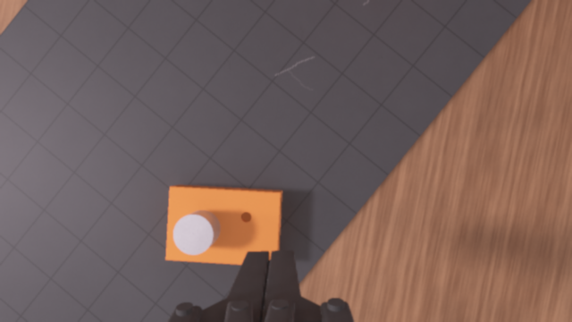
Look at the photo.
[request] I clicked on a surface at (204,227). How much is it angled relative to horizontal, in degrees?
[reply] 0
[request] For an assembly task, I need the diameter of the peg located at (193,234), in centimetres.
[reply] 2.2
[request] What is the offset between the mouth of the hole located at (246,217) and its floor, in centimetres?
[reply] 0.4
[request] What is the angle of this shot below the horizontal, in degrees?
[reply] 88
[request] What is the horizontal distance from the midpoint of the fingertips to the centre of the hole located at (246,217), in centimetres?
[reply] 2.3
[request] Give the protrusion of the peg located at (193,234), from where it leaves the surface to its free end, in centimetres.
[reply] 1.9
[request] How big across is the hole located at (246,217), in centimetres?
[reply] 0.6
